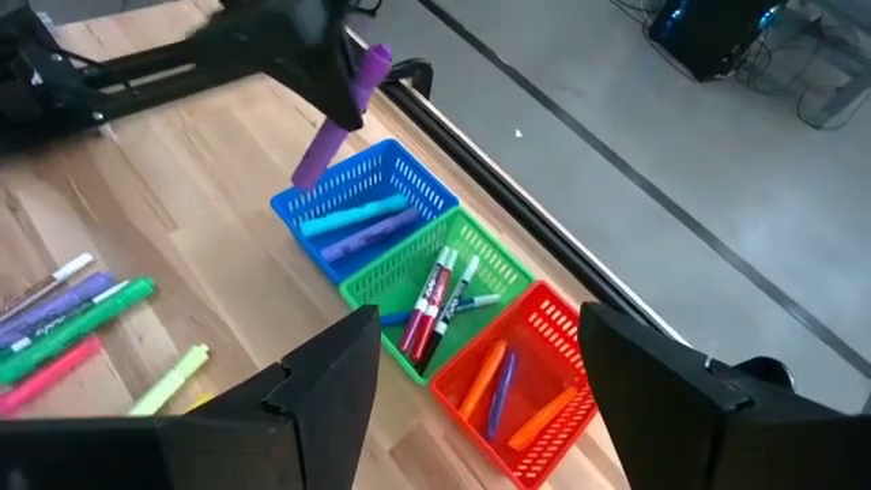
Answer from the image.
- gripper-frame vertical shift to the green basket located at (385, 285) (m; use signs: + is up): -0.134
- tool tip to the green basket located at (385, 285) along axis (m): 0.303
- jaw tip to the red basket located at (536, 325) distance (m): 0.353
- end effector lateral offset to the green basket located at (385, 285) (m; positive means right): -0.068
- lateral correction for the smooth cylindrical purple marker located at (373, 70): left
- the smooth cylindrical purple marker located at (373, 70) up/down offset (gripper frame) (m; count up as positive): +0.062
